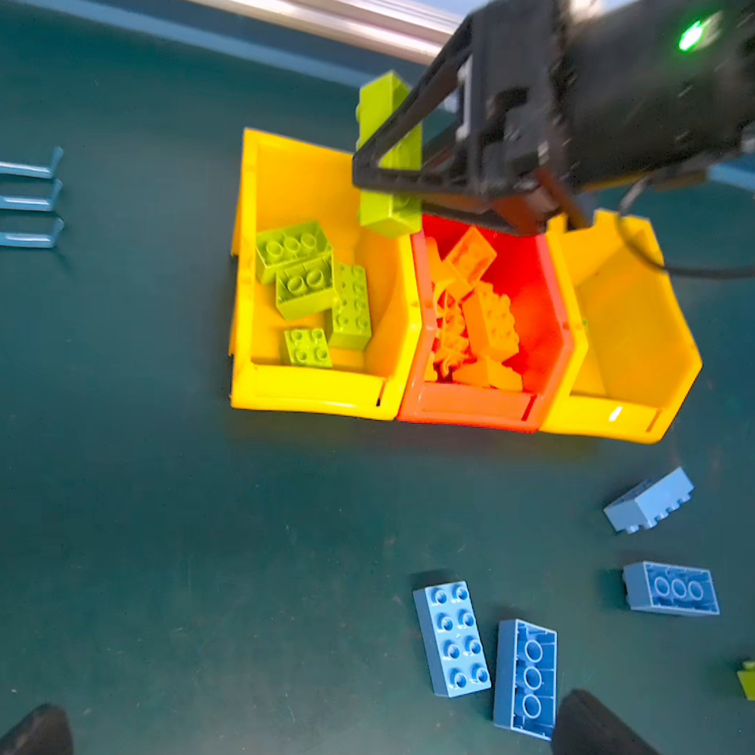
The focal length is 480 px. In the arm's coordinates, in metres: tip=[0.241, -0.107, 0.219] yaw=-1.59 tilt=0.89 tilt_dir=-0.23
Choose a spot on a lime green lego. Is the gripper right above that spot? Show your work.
Lime green lego: at (392, 213)
Spot straight below the gripper: (212, 672)
Gap right in the image ≈ 0.061 m
Gap up in the image ≈ 0.195 m
Image right, in the arm's axes = (cos(yaw), sin(yaw)) = (cos(-1.59), sin(-1.59)) = (-0.019, -1.000)
Image up, in the arm's axes = (-sin(yaw), cos(yaw)) = (1.000, -0.019)
Move = gap right * image right + gap up * image up = 0.061 * (-0.019, -1.000) + 0.195 * (1.000, -0.019) = (0.194, -0.065) m
Target = tip + move = (0.241, -0.107) + (0.194, -0.065) = (0.435, -0.172) m
Length of the move = sqrt(0.194^2 + (-0.065)^2) = 0.205 m
Lined up (within 0.02 m)? 0.205 >= 0.02, so no
